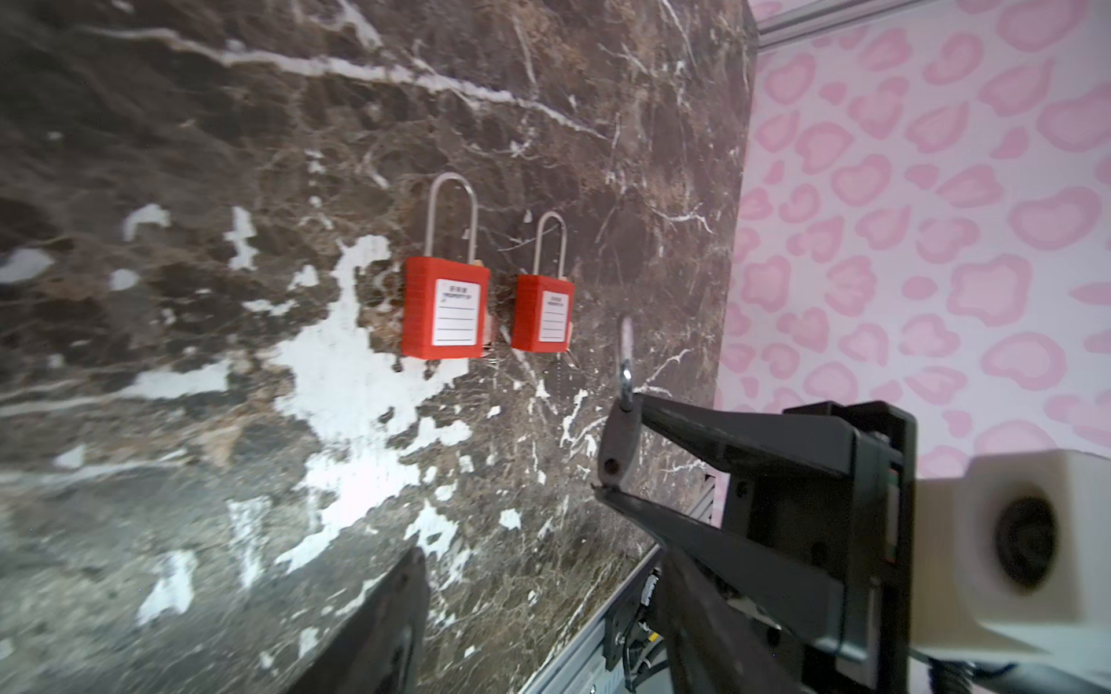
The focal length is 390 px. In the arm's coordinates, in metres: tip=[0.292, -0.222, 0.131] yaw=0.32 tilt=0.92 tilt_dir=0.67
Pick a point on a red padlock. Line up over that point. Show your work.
Red padlock: at (445, 285)
Where the gripper would land: (316, 437)
Offset right in the image ~ 0.056 m
Offset up in the image ~ 0.060 m
Image right, in the arm's axes = (cos(yaw), sin(yaw)) = (cos(0.32), sin(0.32)) = (0.949, 0.315)
Image up, in the arm's axes = (-sin(yaw), cos(yaw)) = (-0.315, 0.949)
Move = offset right * image right + offset up * image up = 0.056 * (0.949, 0.315) + 0.060 * (-0.315, 0.949) = (0.034, 0.075) m
Target = tip + move = (0.292, -0.222) + (0.034, 0.075) = (0.326, -0.147) m
Length of the move = sqrt(0.034**2 + 0.075**2) = 0.082 m
Lined up before the move (within 0.02 m)? 0.082 >= 0.02, so no
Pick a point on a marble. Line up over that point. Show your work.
Marble: at (233, 456)
Where the gripper would land: (316, 437)
Offset right in the image ~ -0.029 m
Offset up in the image ~ 0.002 m
Image right, in the arm's axes = (cos(yaw), sin(yaw)) = (cos(0.32), sin(0.32)) = (0.949, 0.315)
Image up, in the arm's axes = (-sin(yaw), cos(yaw)) = (-0.315, 0.949)
Move = offset right * image right + offset up * image up = -0.029 * (0.949, 0.315) + 0.002 * (-0.315, 0.949) = (-0.028, -0.007) m
Target = tip + move = (0.292, -0.222) + (-0.028, -0.007) = (0.264, -0.229) m
Length of the move = sqrt((-0.028)**2 + (-0.007)**2) = 0.029 m
Lined up before the move (within 0.02 m)? 0.029 >= 0.02, so no
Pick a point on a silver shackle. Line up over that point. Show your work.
Silver shackle: at (445, 177)
Where the gripper would land: (316, 437)
Offset right in the image ~ 0.064 m
Offset up in the image ~ 0.107 m
Image right, in the arm's axes = (cos(yaw), sin(yaw)) = (cos(0.32), sin(0.32)) = (0.949, 0.315)
Image up, in the arm's axes = (-sin(yaw), cos(yaw)) = (-0.315, 0.949)
Move = offset right * image right + offset up * image up = 0.064 * (0.949, 0.315) + 0.107 * (-0.315, 0.949) = (0.027, 0.122) m
Target = tip + move = (0.292, -0.222) + (0.027, 0.122) = (0.319, -0.100) m
Length of the move = sqrt(0.027**2 + 0.122**2) = 0.125 m
Lined up before the move (within 0.02 m)? 0.125 >= 0.02, so no
